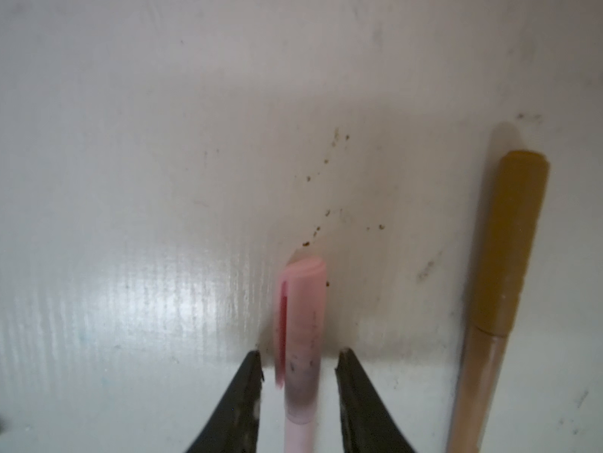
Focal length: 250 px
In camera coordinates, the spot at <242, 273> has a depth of nine centimetres.
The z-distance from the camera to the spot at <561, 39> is eight centimetres.
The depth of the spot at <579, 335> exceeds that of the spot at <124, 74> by three centimetres.
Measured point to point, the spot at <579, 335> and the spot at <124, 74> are nineteen centimetres apart.
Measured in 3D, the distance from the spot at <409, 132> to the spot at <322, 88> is three centimetres.
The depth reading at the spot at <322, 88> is eight centimetres.
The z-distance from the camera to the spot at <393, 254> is nine centimetres.
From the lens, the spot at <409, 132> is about eight centimetres away.
